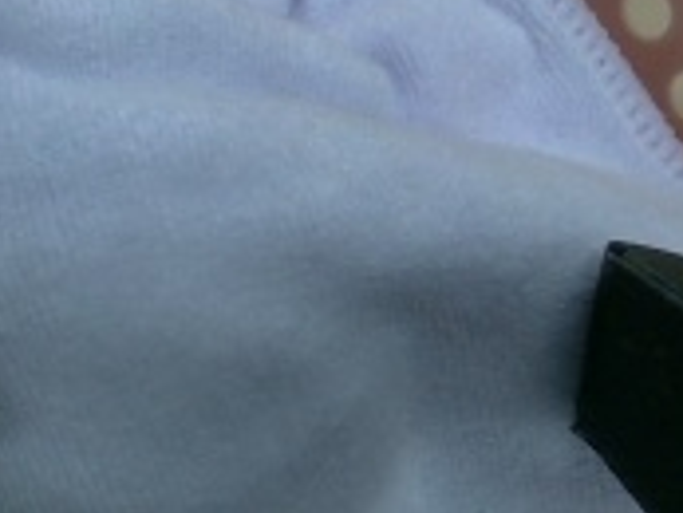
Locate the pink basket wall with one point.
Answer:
Not found
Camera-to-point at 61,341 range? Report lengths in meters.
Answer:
0.082
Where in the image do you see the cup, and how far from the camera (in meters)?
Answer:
Can't see any cup
